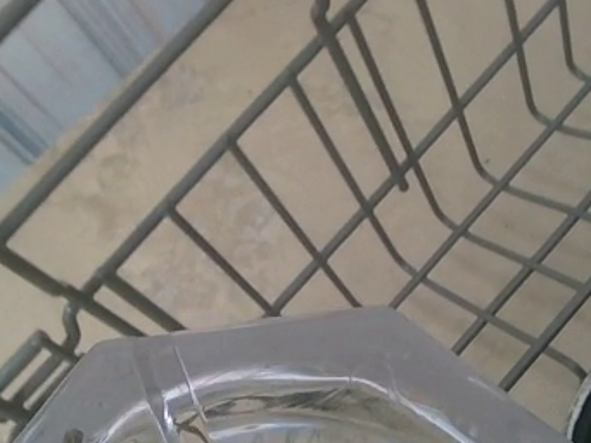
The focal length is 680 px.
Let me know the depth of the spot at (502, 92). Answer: 0.398 m
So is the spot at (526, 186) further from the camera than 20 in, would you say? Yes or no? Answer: No
